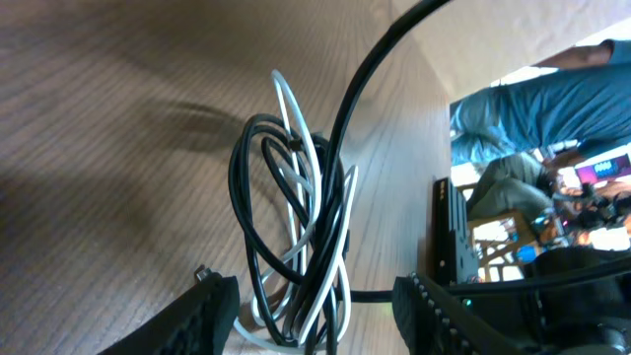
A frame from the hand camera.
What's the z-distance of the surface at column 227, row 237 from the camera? 18.9cm
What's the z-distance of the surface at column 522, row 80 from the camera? 159.6cm
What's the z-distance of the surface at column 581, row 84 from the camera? 143.0cm
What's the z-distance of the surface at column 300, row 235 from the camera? 23.3cm
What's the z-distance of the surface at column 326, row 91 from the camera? 33.3cm
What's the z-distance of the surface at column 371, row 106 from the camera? 40.6cm
